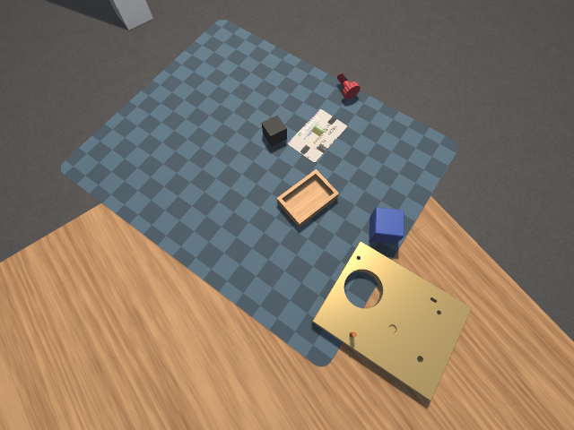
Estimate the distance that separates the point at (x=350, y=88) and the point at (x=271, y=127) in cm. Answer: 14.3 centimetres
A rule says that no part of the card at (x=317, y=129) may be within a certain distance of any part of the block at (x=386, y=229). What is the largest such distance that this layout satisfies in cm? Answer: 11.5 centimetres
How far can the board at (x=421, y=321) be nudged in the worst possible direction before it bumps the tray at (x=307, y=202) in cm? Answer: 6.9 centimetres
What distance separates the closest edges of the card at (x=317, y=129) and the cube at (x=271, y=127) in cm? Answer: 0.6 centimetres
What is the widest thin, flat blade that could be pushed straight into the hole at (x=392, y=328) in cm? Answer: 1.0 centimetres
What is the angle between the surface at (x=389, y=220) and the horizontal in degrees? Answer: 0 degrees
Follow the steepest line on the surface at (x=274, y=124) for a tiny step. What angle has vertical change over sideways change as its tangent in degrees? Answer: 0 degrees
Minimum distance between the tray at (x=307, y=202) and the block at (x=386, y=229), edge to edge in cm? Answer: 5.2 centimetres
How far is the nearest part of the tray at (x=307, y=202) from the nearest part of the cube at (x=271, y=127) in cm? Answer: 7.5 centimetres
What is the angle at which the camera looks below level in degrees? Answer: 69 degrees
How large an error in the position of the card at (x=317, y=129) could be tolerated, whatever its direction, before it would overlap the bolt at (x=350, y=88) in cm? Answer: 3.6 centimetres
